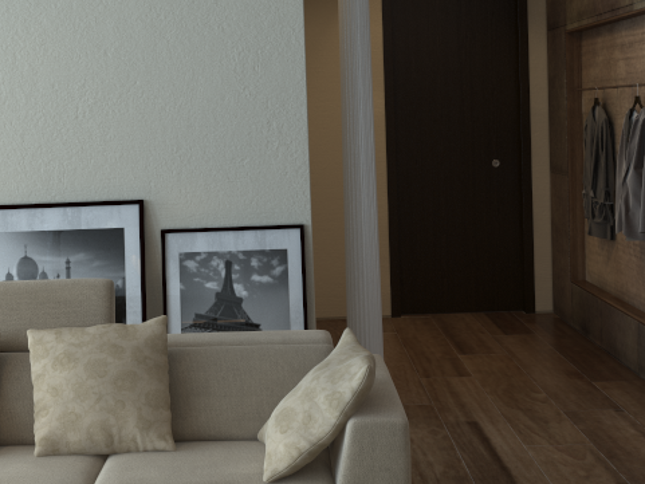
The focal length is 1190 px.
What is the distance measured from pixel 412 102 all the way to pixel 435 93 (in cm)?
18

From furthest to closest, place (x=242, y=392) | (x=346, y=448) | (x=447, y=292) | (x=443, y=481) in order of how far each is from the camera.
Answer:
1. (x=447, y=292)
2. (x=443, y=481)
3. (x=242, y=392)
4. (x=346, y=448)

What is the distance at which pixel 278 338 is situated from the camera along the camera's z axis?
175 inches

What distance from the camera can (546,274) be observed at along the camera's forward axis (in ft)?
29.0

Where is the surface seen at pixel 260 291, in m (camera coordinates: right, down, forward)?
(-0.30, 0.24, 5.78)

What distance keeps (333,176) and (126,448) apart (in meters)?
4.87

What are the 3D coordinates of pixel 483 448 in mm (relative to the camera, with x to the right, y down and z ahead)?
(708, 917, 5440)

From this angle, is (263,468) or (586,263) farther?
(586,263)

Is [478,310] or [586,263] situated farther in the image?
[478,310]

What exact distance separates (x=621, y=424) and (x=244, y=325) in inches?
72.0

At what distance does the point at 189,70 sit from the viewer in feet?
18.8

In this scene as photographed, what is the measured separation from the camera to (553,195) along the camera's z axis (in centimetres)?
871

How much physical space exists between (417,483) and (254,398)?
106 centimetres

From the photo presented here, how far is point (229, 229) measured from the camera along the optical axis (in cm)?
579

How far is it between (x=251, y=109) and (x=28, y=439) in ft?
7.19

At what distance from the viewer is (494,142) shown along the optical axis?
883 centimetres

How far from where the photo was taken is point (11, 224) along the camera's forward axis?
5737 mm

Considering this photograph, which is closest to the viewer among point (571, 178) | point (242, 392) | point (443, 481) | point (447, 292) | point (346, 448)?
point (346, 448)

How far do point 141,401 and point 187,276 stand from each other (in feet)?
5.73

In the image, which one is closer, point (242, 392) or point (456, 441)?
point (242, 392)

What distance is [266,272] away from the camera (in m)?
5.78

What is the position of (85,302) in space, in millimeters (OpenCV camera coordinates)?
(-874, 223, 4329)

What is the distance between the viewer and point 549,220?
8.81 meters
